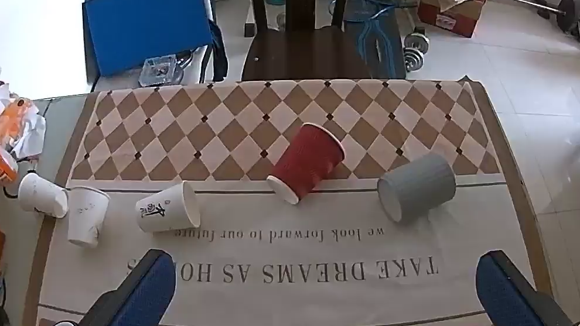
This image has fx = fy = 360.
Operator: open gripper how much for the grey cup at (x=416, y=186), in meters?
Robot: ~0.080 meters
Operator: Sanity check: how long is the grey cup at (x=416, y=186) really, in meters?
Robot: ~0.124 meters
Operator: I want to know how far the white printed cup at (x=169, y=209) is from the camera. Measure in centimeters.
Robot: ~49.1 centimeters
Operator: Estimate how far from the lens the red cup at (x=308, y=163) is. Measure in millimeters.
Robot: ~546 millimeters
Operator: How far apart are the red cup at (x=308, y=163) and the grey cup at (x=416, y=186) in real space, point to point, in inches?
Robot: ~6.5 inches
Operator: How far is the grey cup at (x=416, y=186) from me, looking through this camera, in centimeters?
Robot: ~52.0 centimeters
